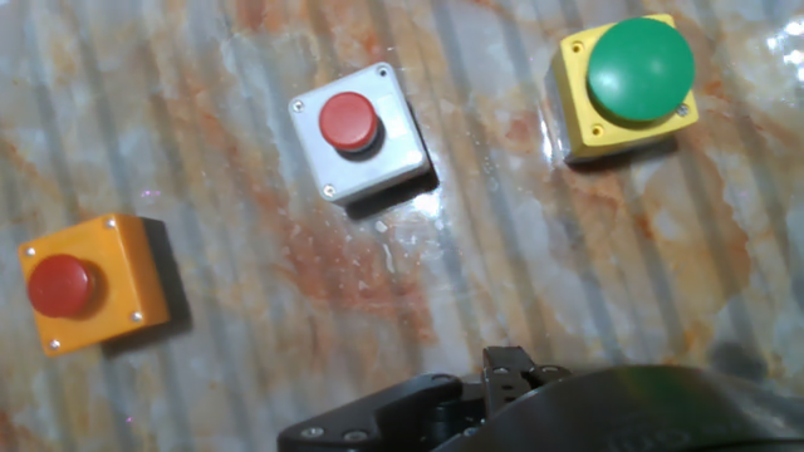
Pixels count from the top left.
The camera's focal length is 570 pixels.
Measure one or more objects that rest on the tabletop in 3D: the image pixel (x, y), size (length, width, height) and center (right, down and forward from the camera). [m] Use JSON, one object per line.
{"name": "white box red button", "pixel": [358, 136], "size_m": [0.075, 0.072, 0.097], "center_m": [-0.026, -0.056, 0.380]}
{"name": "orange box red button", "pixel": [97, 280], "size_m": [0.079, 0.077, 0.086], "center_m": [-0.206, 0.040, 0.397]}

